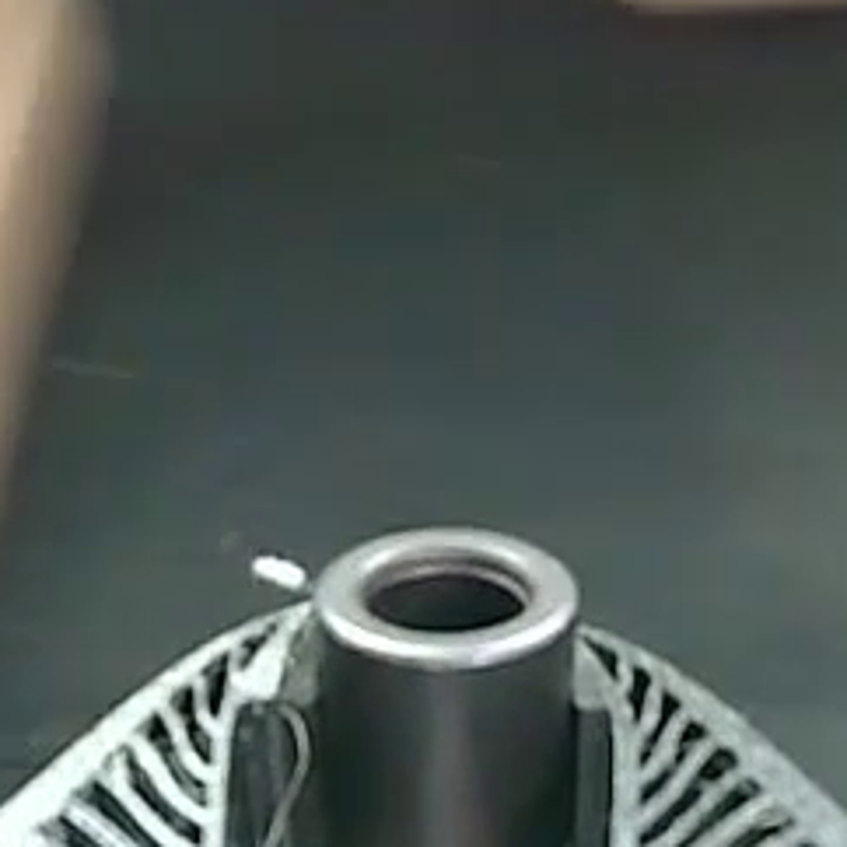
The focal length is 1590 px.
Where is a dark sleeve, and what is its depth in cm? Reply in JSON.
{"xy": [442, 824], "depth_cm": 11.9}
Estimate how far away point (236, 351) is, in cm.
31.6
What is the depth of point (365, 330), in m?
0.320
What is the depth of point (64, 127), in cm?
35.7
